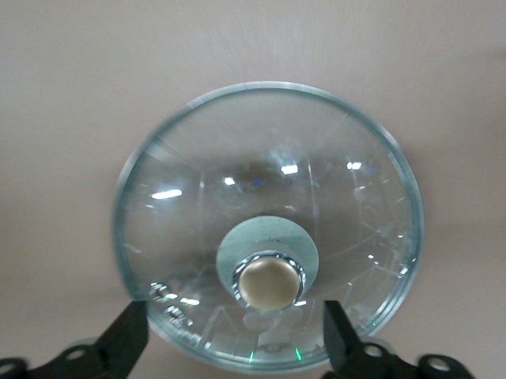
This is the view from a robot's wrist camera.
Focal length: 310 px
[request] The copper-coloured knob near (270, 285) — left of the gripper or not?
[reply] No
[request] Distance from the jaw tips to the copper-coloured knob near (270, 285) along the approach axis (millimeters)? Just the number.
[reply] 16
